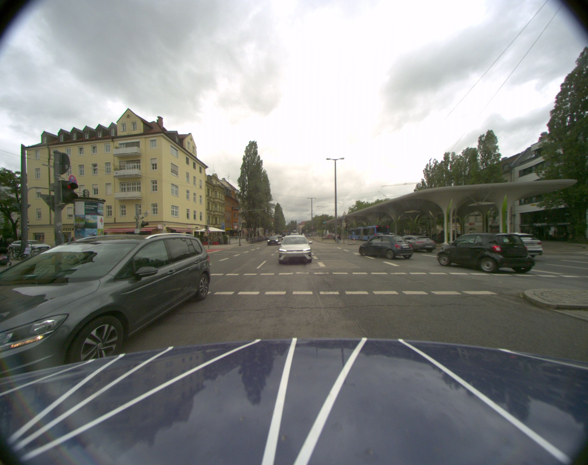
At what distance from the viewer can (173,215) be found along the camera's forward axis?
116 feet

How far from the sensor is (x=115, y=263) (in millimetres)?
3887

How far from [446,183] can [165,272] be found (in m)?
79.0

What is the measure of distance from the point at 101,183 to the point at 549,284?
164ft

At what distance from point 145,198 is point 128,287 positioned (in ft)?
122

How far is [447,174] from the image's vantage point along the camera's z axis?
6402cm

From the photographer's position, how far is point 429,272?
8777 millimetres

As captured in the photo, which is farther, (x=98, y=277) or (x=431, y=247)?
(x=431, y=247)

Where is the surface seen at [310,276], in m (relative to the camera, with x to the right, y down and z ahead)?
(0.61, 1.66, 8.32)

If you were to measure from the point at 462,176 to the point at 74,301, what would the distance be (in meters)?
75.6

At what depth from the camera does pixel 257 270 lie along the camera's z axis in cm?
1003

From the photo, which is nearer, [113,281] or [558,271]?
[113,281]

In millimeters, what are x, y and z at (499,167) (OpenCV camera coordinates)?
(45934, -15016, 46363)

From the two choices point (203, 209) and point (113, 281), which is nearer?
point (113, 281)

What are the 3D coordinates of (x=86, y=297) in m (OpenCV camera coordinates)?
(-2.48, 0.75, 2.46)

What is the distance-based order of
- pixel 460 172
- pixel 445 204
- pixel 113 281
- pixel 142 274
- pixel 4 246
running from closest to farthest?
pixel 113 281
pixel 142 274
pixel 4 246
pixel 445 204
pixel 460 172

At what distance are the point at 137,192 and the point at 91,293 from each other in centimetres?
3778

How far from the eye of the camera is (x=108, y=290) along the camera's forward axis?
2.60 meters

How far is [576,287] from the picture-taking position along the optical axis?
246 inches

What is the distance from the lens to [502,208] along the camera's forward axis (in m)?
24.3

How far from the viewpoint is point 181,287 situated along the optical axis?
414 cm

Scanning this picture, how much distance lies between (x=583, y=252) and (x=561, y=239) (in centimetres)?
2985

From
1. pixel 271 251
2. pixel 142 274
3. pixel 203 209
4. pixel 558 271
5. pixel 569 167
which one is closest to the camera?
pixel 142 274
